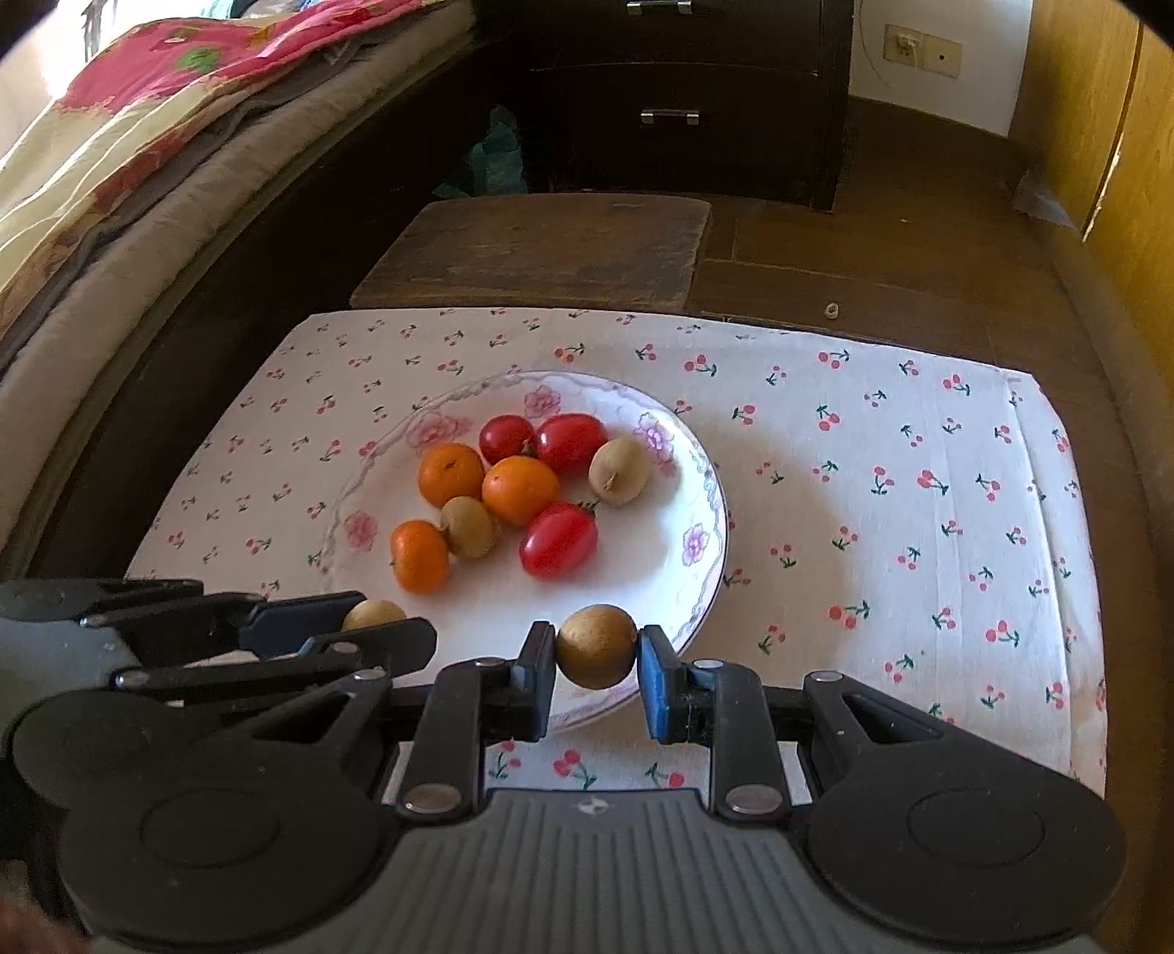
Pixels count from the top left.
| the tomato at x=560, y=538 width | 4 cm |
| range to the cherry-print cloth at x=910, y=534 | 23 cm |
